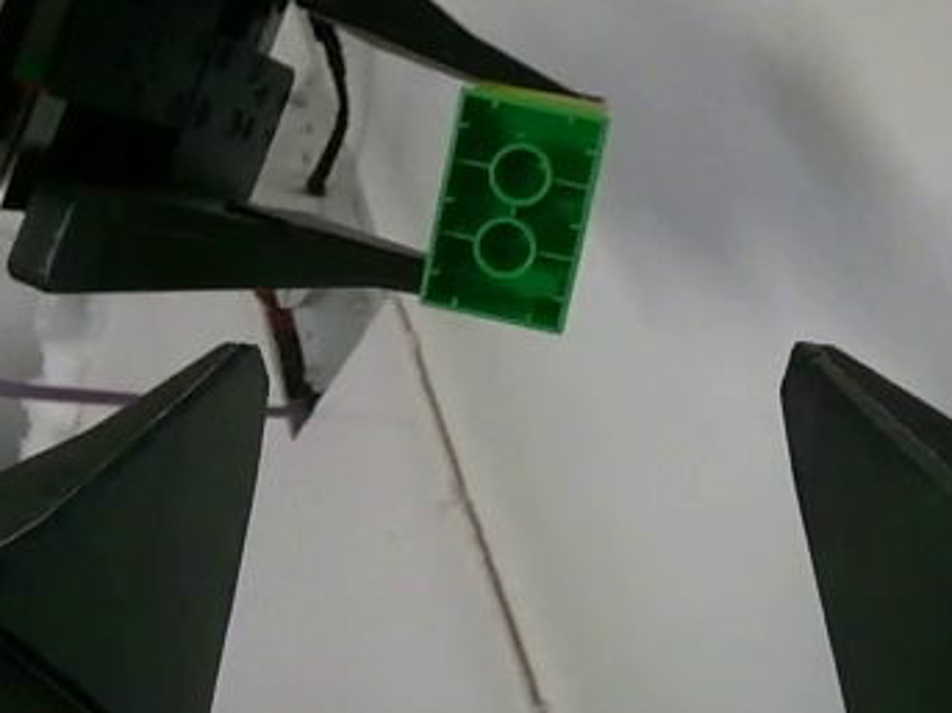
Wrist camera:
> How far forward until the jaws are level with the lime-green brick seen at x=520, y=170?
7.8 cm
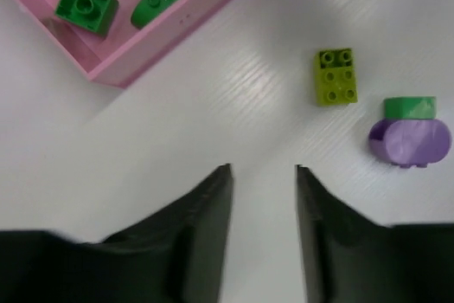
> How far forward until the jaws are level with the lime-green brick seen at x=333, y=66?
14.8 cm
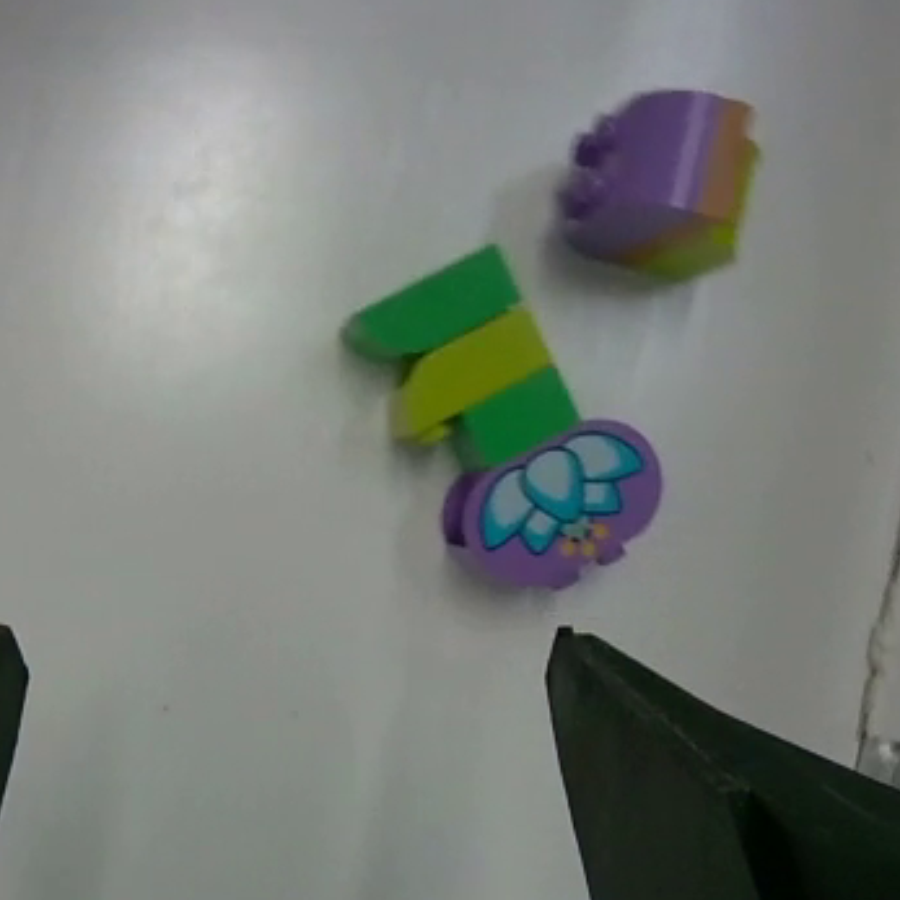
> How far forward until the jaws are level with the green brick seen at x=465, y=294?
15.9 cm
